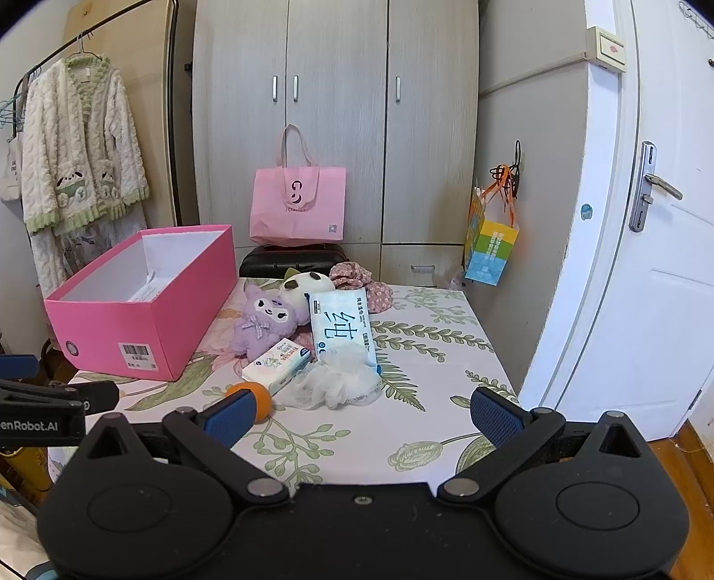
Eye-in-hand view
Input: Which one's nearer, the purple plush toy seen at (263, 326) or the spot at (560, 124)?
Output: Closer: the purple plush toy seen at (263, 326)
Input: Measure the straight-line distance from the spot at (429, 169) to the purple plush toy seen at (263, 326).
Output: My estimate is 39.0 inches.
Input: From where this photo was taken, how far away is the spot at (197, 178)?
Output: Roughly 41.5 inches from the viewpoint.
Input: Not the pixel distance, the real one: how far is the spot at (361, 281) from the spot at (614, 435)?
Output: Estimated: 18.1 inches.
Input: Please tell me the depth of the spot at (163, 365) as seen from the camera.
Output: Close to 13.0 inches.
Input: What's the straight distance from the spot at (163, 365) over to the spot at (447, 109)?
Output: It comes to 47.0 inches.
